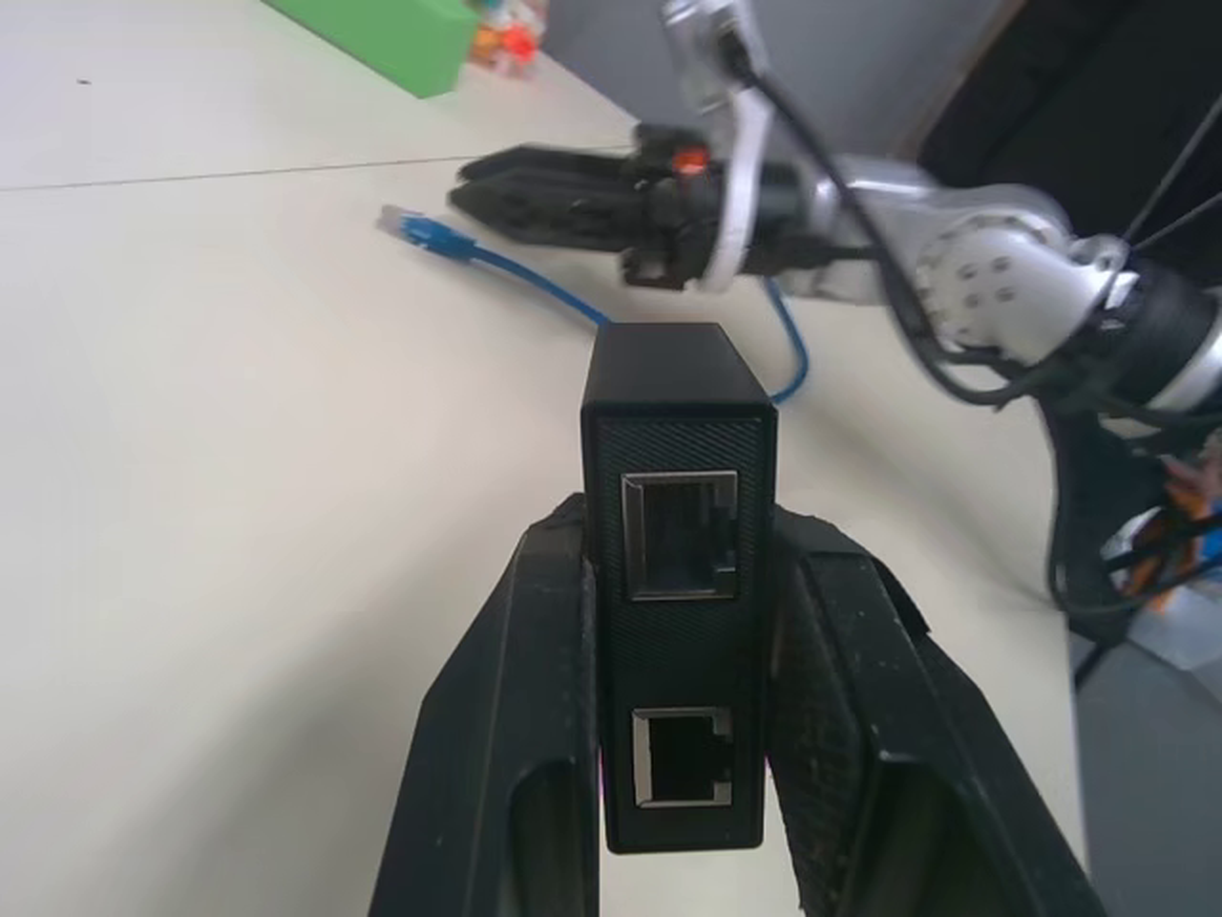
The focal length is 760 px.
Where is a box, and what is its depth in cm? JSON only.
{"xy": [678, 413], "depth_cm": 7.5}
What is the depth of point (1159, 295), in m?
0.289
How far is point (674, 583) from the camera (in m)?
0.078
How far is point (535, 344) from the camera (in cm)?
33.3
